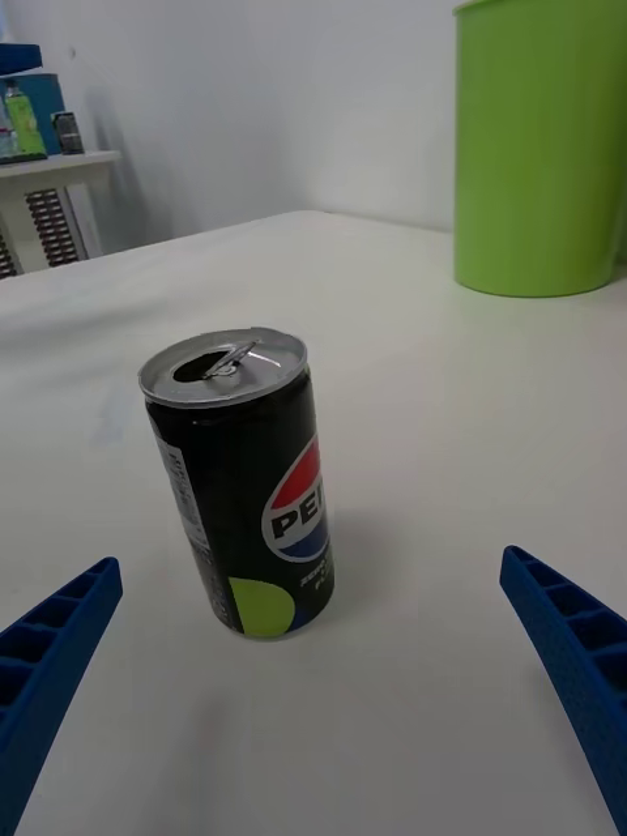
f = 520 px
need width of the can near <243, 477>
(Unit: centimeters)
around 4.7 cm
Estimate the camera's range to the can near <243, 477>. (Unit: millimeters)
around 149 mm
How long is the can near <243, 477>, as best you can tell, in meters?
around 0.114 m
